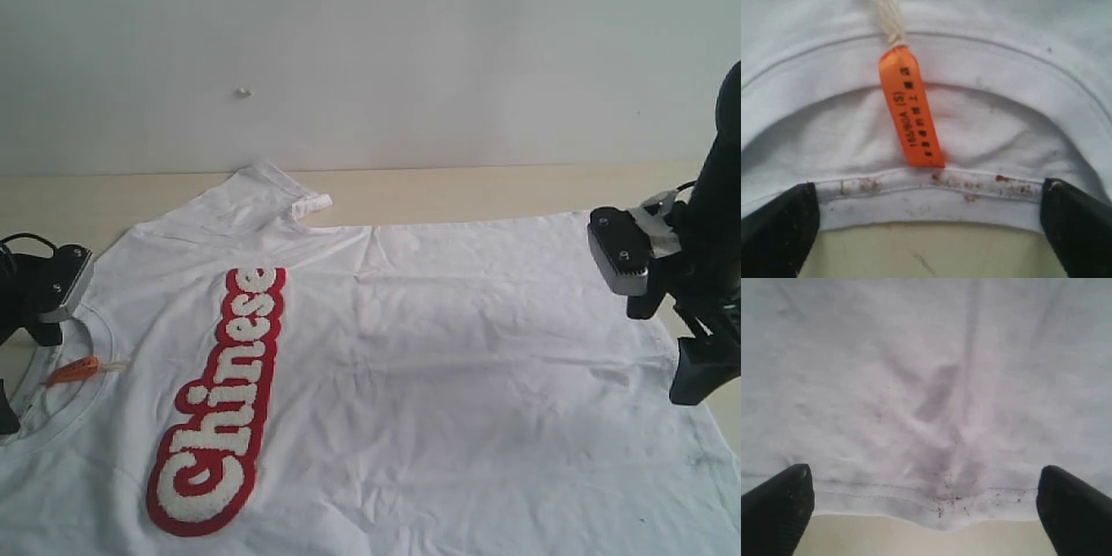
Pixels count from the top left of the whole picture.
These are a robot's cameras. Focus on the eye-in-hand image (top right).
Estimate the real-world distance between the orange neck tag at (910, 106) and the ribbed collar at (933, 197).
Answer: Approximately 46 millimetres.
Say the depth of the ribbed collar at (933, 197).
Answer: Approximately 121 millimetres.
Determine the physical width of the orange neck tag at (910, 106).
Answer: Approximately 13 millimetres.
